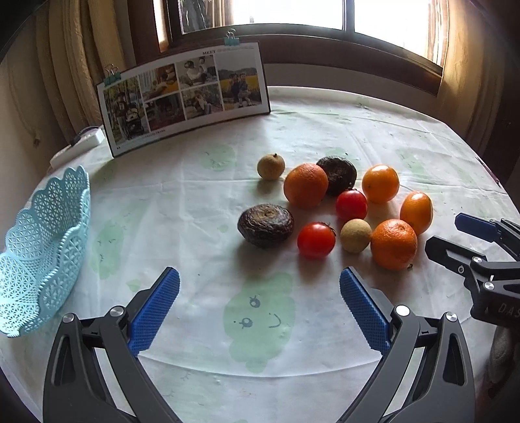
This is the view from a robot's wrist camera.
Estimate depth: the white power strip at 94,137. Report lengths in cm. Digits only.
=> 32.0
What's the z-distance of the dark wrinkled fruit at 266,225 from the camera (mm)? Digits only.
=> 136
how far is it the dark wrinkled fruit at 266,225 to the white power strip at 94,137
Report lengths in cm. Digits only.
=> 46.2
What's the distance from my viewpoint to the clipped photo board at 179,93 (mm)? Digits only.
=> 263
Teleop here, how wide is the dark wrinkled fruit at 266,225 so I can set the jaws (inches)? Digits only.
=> 1.6
